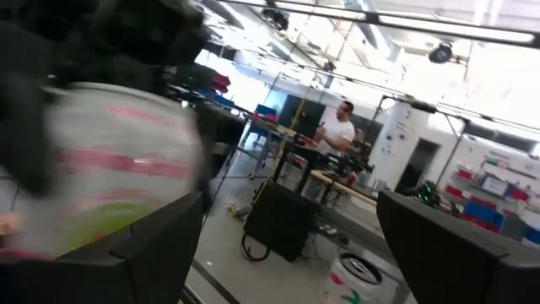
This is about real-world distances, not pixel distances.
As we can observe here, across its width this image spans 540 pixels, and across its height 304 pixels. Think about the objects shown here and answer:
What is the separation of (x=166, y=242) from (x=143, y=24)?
0.154 meters

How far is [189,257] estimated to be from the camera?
91mm

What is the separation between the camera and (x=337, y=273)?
12.35 inches

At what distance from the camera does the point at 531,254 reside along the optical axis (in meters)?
0.058

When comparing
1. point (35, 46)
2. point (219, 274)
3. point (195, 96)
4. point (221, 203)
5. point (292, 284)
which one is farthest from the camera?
point (195, 96)

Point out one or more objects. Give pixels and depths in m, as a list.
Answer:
- can [118,170]: 0.104 m

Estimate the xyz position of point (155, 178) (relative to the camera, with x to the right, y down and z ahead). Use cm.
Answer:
(-4.6, 1.1, 11.1)

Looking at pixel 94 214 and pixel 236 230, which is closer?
pixel 94 214

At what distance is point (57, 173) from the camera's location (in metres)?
0.099

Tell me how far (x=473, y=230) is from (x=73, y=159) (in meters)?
0.129

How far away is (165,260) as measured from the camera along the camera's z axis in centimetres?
7.5

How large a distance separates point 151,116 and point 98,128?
20mm

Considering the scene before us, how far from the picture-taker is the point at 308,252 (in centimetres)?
278.8

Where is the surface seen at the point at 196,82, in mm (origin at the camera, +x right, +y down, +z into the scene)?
(-1084, -1061, 4122)

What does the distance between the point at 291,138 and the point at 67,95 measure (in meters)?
3.173

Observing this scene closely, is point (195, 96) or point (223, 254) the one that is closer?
point (223, 254)

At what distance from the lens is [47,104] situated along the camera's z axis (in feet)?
0.366

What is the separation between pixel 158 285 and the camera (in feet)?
0.234
